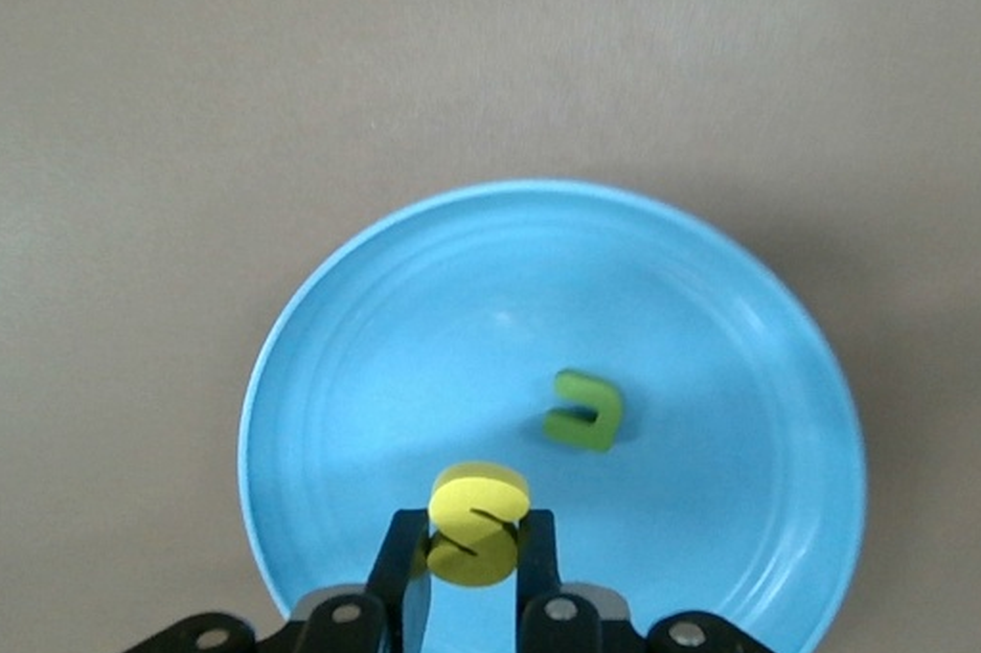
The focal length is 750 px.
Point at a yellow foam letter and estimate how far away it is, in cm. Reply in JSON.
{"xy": [474, 525], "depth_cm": 15.2}
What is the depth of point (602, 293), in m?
0.240
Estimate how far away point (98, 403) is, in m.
0.277
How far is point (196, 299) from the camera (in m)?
0.266
